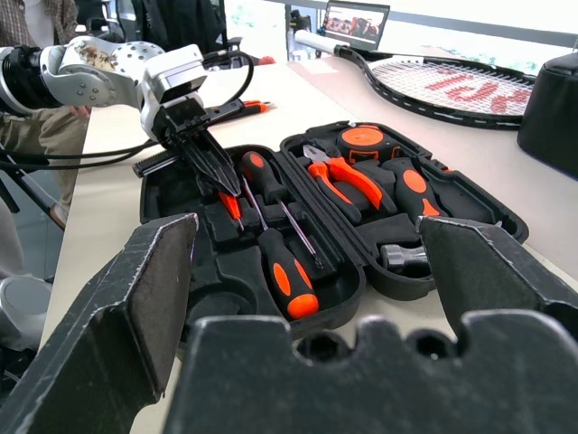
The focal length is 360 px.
the case at x=316, y=226 depth	295 millimeters
range to point x=249, y=193	334 millimeters
camera depth of point x=468, y=30	897 millimeters
point x=470, y=290 depth (from camera)	77 millimeters
